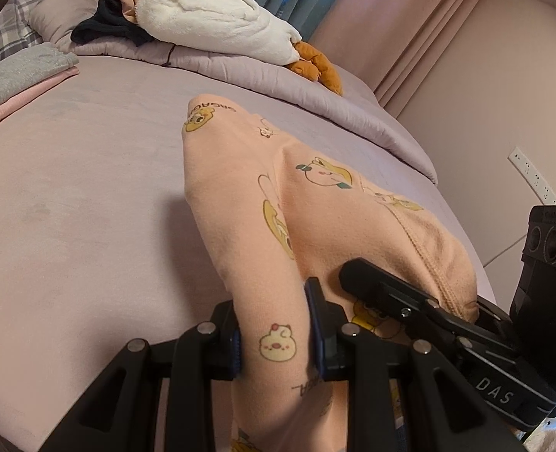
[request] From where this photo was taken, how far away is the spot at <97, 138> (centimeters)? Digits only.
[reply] 24.0
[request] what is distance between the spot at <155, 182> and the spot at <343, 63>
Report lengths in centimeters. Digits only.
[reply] 149.4
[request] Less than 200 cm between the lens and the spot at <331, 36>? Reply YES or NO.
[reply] YES
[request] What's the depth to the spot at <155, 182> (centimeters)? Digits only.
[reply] 24.4
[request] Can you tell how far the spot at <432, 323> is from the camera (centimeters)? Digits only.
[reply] 7.5
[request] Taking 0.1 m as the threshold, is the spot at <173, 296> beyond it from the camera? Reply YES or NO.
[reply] YES
